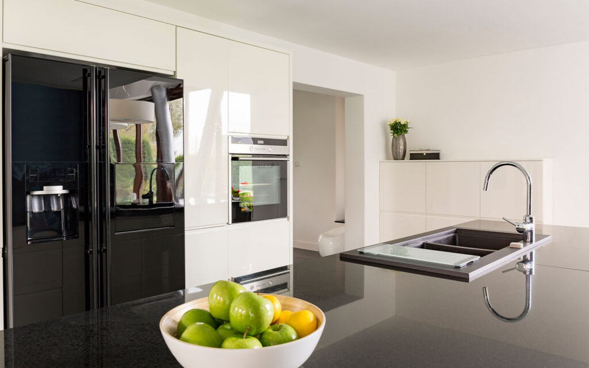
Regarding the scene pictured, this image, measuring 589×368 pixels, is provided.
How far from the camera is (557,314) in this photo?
114 centimetres

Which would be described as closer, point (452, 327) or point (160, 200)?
point (452, 327)

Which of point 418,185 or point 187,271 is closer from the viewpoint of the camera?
point 187,271

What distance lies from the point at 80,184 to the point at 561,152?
449cm

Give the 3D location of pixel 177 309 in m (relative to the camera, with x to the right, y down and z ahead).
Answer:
(-0.21, 0.23, 0.84)

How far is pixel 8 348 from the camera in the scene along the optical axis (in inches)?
37.1

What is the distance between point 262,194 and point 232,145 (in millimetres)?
471

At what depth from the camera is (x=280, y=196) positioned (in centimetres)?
367

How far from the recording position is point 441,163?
5094mm

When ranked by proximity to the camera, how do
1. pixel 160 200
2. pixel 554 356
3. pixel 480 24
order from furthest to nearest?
pixel 480 24 > pixel 160 200 > pixel 554 356

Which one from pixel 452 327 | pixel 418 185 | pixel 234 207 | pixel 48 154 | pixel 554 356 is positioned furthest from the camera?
pixel 418 185

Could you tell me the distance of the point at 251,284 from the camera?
1413mm

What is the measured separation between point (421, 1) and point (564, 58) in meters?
2.19

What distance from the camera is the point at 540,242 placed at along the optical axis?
2.17m

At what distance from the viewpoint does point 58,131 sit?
2.34 metres

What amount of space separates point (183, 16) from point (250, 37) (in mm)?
730

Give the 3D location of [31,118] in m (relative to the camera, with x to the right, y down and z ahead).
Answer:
(-1.28, -0.32, 2.26)

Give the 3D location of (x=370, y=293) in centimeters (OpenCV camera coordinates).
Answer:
(22, 31, 133)

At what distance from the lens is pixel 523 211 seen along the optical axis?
14.5 ft

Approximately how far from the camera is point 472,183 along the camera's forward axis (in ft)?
15.9

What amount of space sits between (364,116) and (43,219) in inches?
156

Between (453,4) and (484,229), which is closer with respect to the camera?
(484,229)

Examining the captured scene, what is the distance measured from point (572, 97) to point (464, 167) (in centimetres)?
124
